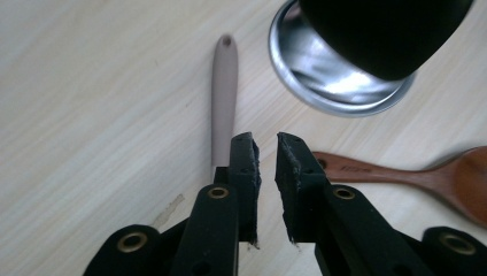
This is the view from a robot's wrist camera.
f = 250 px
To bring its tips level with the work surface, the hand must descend 96 mm.
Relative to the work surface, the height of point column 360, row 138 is 0 mm.
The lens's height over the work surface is 207 mm.
